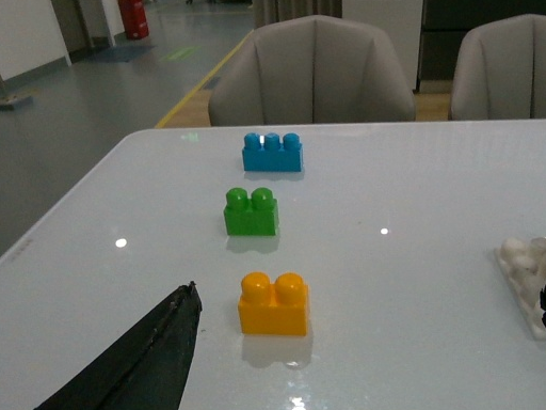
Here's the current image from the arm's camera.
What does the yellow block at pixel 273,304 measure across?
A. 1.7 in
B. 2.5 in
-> B
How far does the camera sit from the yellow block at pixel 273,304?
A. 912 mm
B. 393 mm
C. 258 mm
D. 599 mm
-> B
